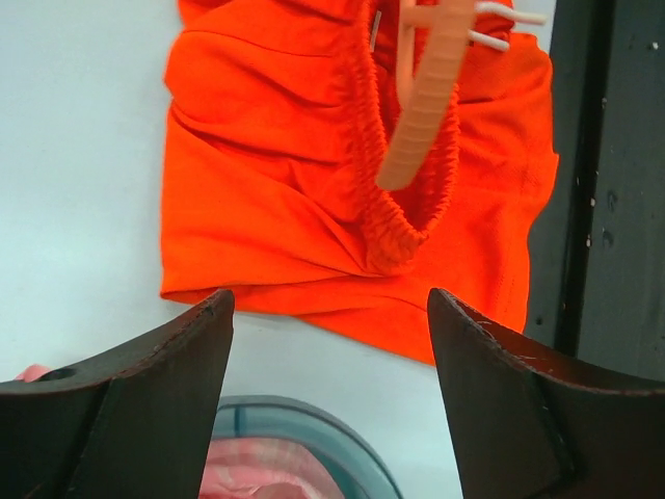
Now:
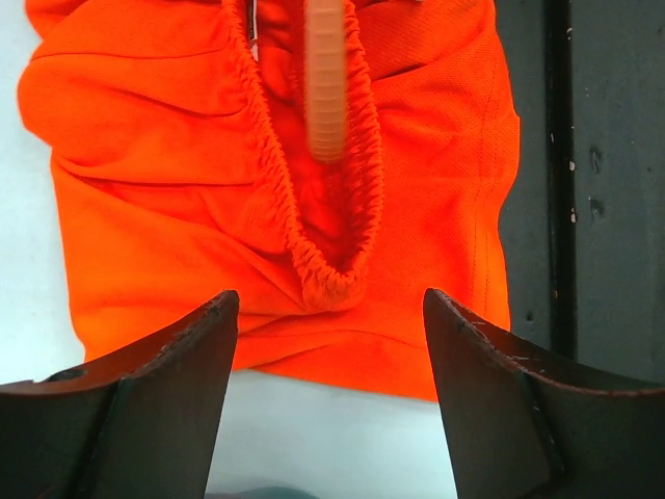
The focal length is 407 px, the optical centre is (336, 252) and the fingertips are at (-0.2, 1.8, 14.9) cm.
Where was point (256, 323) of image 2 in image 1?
[320, 275]
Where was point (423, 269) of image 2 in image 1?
[462, 260]
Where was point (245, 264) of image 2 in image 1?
[321, 224]
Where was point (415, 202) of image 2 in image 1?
[464, 205]
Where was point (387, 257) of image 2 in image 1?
[434, 245]
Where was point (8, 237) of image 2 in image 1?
[110, 170]
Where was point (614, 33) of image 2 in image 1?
[638, 110]
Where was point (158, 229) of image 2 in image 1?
[251, 182]
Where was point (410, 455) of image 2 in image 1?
[425, 419]
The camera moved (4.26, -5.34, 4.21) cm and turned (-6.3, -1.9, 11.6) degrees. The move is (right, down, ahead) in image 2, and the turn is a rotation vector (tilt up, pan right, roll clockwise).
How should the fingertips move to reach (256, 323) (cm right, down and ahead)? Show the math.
Match in image 1: (320, 275)
Lens distortion: small
Without the rotation = (320, 275) rotated by (6.3, 1.9, -11.6) degrees = (334, 232)
Parallax in y = 232 − 323 = -91 px
Pixels from centre = 232 − 252 = -20 px
Depth = (focal length × move down − pixels from centre × move ahead) ÷ parallax = (407 × (-5.34) − (-20) × 4.21) ÷ (-91) = (-2173.38 − (-84.2)) ÷ (-91) = -2089.18 ÷ (-91) = 23.0 cm
Right of the camera = (x − centre x) × depth ÷ focal length = (256 − 336) × 23.0 ÷ 407 = -4.5 cm
Down from the camera = (y − centre y) × depth ÷ focal length = (323 − 252) × 23.0 ÷ 407 = 4.0 cm
Offset = (right, down, depth) − fingertips = (-4.5, 4.0, 23.0) − (-0.2, 1.8, 14.9) = (-4.3, 2.2, 8.1) cm
If I closed now, would that point be between the fingertips? no
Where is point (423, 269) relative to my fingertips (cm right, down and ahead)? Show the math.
Match in image 1: (462, 260)
Lens distortion: small
Without the rotation = (462, 260) rotated by (6.3, 1.9, -11.6) degrees = (472, 188)
Parallax in y = 188 − 269 = -81 px
Pixels from centre = 188 − 252 = -64 px
Depth = (focal length × move down − pixels from centre × move ahead) ÷ parallax = (407 × (-5.34) − (-64) × 4.21) ÷ (-81) = (-2173.38 − (-269.44)) ÷ (-81) = -1903.94 ÷ (-81) = 23.5 cm
Right of the camera = (x − centre x) × depth ÷ focal length = (423 − 336) × 23.5 ÷ 407 = 5.0 cm
Down from the camera = (y − centre y) × depth ÷ focal length = (269 − 252) × 23.5 ÷ 407 = 1.0 cm
Offset = (right, down, depth) − fingertips = (5.0, 1.0, 23.5) − (-0.2, 1.8, 14.9) = (5.2, -0.8, 8.6) cm
If I closed now, would that point be between the fingertips? no
